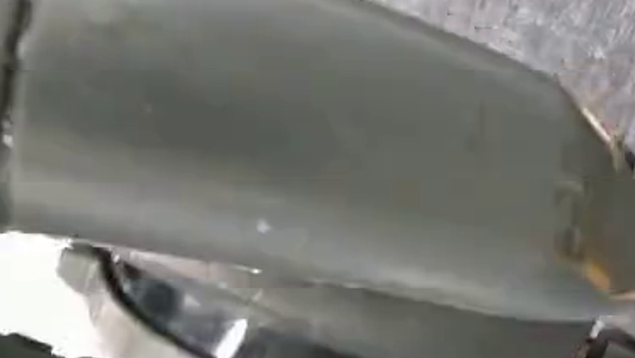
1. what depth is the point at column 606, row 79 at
65.4 cm.
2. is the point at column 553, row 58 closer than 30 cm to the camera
No.
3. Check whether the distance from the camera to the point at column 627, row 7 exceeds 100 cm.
No.
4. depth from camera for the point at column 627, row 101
63.1 cm.
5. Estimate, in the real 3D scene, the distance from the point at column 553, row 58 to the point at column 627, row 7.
8.2 cm.
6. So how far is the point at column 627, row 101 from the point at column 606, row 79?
3.4 cm.
